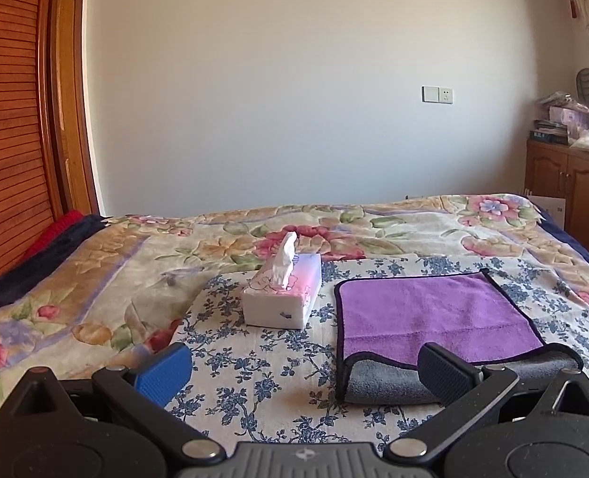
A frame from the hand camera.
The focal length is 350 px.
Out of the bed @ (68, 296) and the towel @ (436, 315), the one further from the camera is the bed.
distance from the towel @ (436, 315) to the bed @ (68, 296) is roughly 0.64 metres
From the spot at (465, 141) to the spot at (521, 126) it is 0.38 metres.
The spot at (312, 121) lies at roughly 1.66 metres from the camera.
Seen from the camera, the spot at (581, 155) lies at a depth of 1.16 metres.
